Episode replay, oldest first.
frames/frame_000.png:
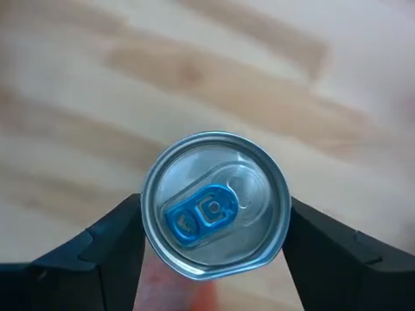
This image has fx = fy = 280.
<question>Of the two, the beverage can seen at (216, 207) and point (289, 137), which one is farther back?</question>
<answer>point (289, 137)</answer>
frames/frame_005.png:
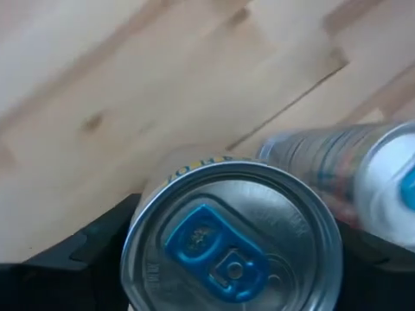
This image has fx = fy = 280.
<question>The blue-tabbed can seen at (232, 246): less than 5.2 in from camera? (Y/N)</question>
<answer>Y</answer>
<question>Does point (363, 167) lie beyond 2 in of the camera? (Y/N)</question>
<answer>Y</answer>
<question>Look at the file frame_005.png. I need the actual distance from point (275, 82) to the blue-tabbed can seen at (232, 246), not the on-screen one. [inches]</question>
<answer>7.7 in</answer>
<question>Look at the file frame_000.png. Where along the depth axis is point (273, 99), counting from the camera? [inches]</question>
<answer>9.5 in</answer>
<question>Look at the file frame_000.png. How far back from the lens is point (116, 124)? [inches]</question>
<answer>9.3 in</answer>
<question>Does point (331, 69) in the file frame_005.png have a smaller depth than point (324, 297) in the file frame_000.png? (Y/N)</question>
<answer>N</answer>
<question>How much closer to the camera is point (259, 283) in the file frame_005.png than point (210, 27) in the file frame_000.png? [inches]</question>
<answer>6.6 in</answer>
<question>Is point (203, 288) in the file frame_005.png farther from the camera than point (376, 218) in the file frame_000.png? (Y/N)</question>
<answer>N</answer>
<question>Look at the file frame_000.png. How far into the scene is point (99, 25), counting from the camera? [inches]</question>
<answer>9.0 in</answer>
